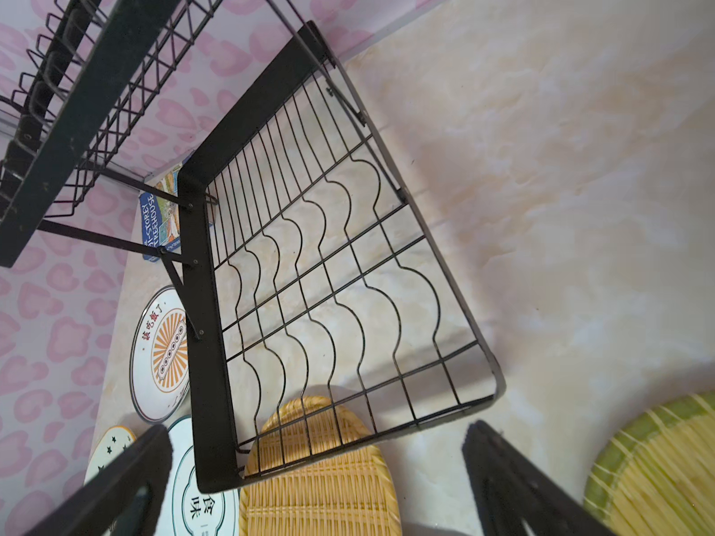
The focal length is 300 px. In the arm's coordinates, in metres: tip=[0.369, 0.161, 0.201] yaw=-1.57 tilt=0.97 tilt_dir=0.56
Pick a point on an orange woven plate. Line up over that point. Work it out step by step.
Orange woven plate: at (315, 478)
Spot straight below the gripper: (456, 399)
Error right in the image ≈ -0.134 m
Error up in the image ≈ -0.070 m
Image right, in the arm's axes = (cos(yaw), sin(yaw)) = (cos(-1.57), sin(-1.57)) = (0.001, -1.000)
Image up, in the arm's axes = (-sin(yaw), cos(yaw)) = (1.000, 0.001)
Move = error right * image right + error up * image up = -0.134 * (0.001, -1.000) + (-0.070) * (1.000, 0.001) = (-0.070, 0.134) m
New position = tip + move = (0.369, 0.161) + (-0.070, 0.134) = (0.299, 0.295) m
Length of the move = sqrt((-0.070)^2 + 0.134^2) = 0.151 m
Lined up before moving (within 0.02 m)? 0.151 >= 0.02, so no
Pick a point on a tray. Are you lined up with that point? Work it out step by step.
Tray: at (208, 325)
Spot straight below the gripper: (456, 399)
Error right in the image ≈ -0.269 m
Error up in the image ≈ 0.073 m
Image right, in the arm's axes = (cos(yaw), sin(yaw)) = (cos(-1.57), sin(-1.57)) = (0.001, -1.000)
Image up, in the arm's axes = (-sin(yaw), cos(yaw)) = (1.000, 0.001)
Move = error right * image right + error up * image up = -0.269 * (0.001, -1.000) + 0.073 * (1.000, 0.001) = (0.073, 0.269) m
New position = tip + move = (0.369, 0.161) + (0.073, 0.269) = (0.442, 0.430) m
Length of the move = sqrt(0.073^2 + 0.269^2) = 0.279 m
Lined up (within 0.02 m)? 0.279 >= 0.02, so no
